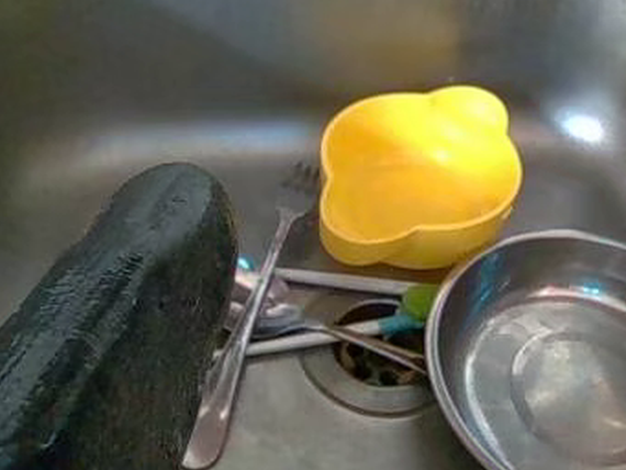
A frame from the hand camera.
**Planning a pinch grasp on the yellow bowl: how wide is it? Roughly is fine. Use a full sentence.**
For the yellow bowl, the width is 103 mm.

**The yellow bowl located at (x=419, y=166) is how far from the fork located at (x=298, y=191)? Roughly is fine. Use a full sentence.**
The straight-line distance between the fork located at (x=298, y=191) and the yellow bowl located at (x=419, y=166) is 70 mm.

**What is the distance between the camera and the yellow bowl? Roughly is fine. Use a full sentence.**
In this image, the depth of the yellow bowl is roughly 422 mm.

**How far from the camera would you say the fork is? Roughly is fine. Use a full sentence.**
The distance from the camera to the fork comes out to 420 mm.

